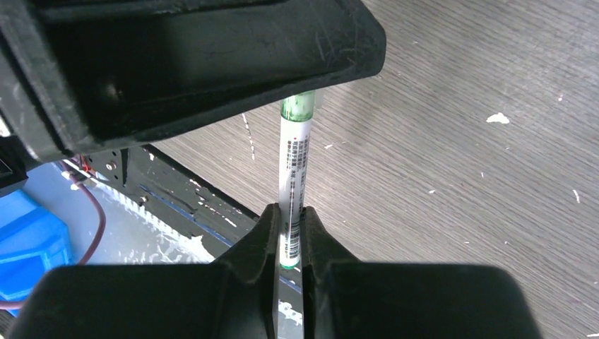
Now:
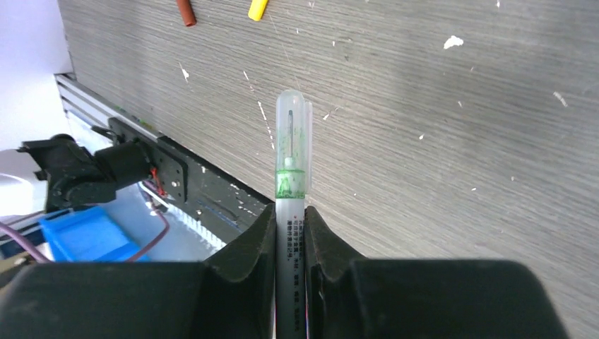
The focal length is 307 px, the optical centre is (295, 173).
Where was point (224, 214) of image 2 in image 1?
[177, 205]
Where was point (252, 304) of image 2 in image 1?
on the gripper
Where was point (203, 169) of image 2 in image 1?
[151, 156]
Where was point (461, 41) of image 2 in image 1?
[507, 120]
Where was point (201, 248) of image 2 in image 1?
[144, 229]
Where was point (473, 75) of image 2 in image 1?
[506, 155]
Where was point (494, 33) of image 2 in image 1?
[543, 124]
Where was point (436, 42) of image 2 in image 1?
[480, 112]
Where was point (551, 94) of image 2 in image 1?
[570, 190]
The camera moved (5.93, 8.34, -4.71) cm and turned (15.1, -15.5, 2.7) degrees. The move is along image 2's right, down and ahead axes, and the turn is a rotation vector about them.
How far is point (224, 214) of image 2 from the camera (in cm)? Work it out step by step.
In image 1: (177, 205)
Lens distortion: small
Corrected for the turn = (177, 205) rotated by (-15.1, 15.5, -2.7) degrees = (265, 290)
Disparity in y = 290 − 214 = 76 px
Pixels from centre = 290 − 173 = 117 px
Depth = (focal length × move down − pixels from centre × move ahead) / disparity = (307 × 8.34 − 117 × (-4.71)) / 76 = (2560.38 − (-551.07)) / 76 = 3111.45 / 76 = 40.9 cm
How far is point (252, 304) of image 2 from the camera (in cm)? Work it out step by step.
In image 1: it moves with the camera, so can't triangulate
Depth by eye ≈ 5.9 cm
